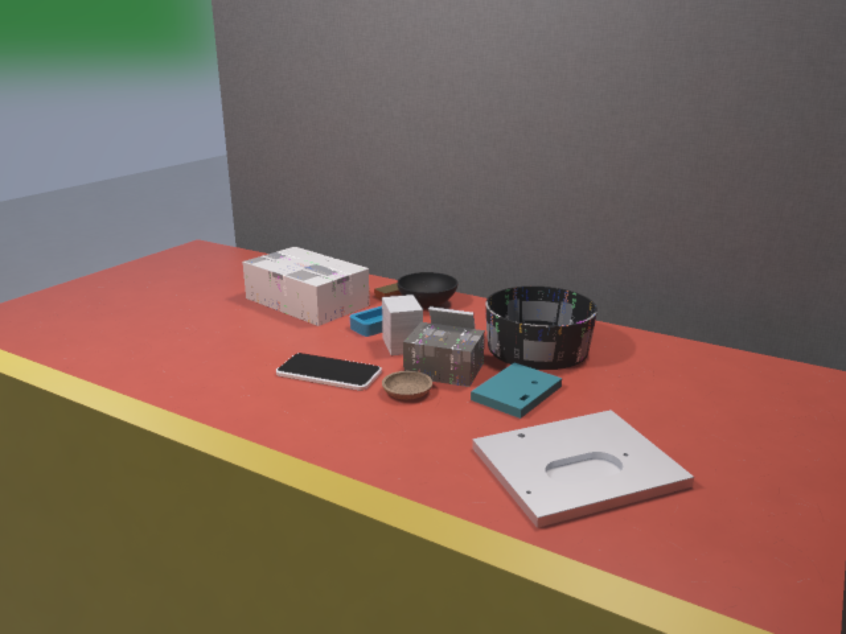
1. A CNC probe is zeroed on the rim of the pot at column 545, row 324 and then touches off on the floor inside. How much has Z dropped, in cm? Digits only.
6.4
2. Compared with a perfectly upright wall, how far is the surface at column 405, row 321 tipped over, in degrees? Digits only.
0
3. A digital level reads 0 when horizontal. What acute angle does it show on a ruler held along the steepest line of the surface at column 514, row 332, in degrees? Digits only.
86
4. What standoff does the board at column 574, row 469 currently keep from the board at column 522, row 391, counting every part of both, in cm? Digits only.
4.1
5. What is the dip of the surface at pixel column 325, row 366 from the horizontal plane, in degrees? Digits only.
0
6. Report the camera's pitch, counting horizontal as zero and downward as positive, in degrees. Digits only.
23
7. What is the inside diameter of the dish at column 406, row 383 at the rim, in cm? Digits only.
6.1
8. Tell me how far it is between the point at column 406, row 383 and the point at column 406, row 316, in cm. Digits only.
11.7
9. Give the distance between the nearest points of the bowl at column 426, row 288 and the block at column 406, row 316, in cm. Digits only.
8.9
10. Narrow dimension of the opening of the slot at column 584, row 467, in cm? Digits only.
4.7
